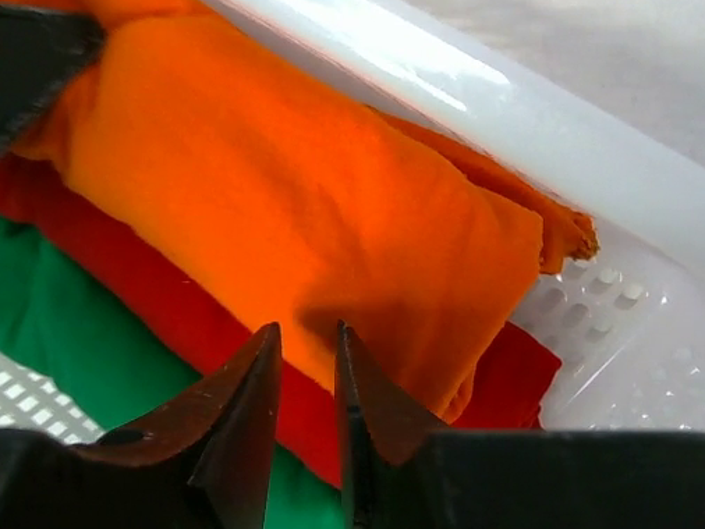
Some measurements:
Q: Can you tell if the orange cloth at column 289, row 174 is closer to the camera than the point at column 584, row 298?
A: Yes
Q: Can you tell if the point at column 477, row 212 is closer to the camera than the point at column 237, row 365?
A: No
Q: Judging from the image, how far is the point at column 238, row 227 from the orange cloth at column 289, row 174?
A: ~22 mm
Q: camera to the point at column 339, row 99 distance pls
A: I'd say 155 mm.
Q: Which one is farther, camera-wise: the point at column 268, row 415 or the point at column 238, row 227?
A: That would be the point at column 238, row 227.
Q: Distance, the point at column 477, row 212 to the point at column 268, row 415?
A: My estimate is 75 mm.
